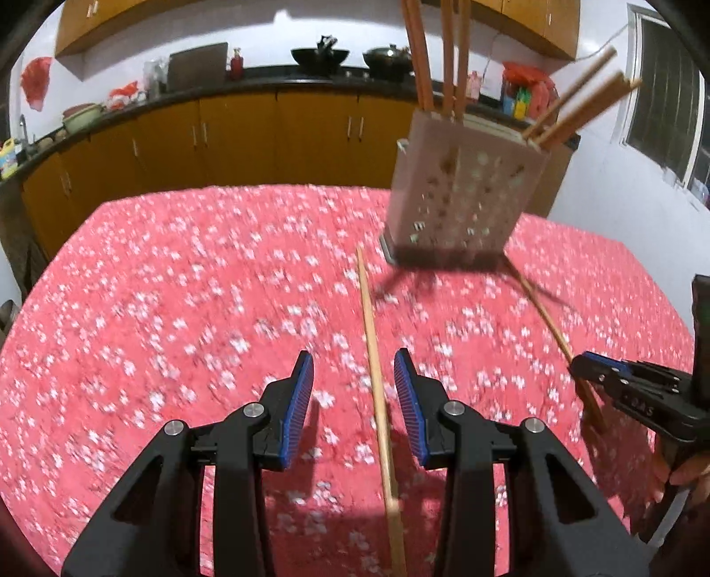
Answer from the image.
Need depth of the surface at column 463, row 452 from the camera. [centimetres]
6
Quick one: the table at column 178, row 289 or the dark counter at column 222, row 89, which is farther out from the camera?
dark counter
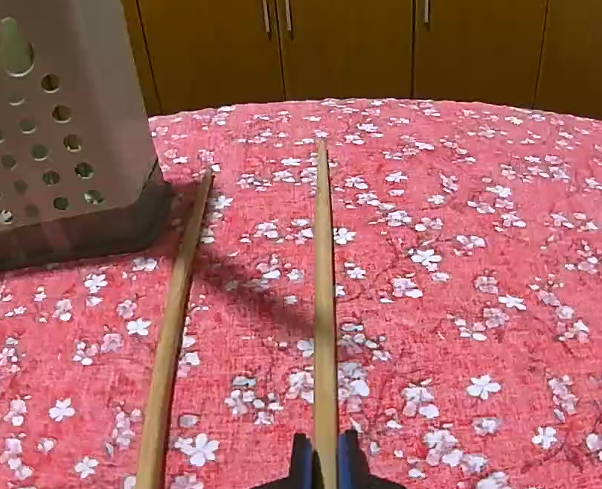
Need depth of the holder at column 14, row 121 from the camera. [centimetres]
16
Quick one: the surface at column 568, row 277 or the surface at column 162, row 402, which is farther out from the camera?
surface at column 568, row 277
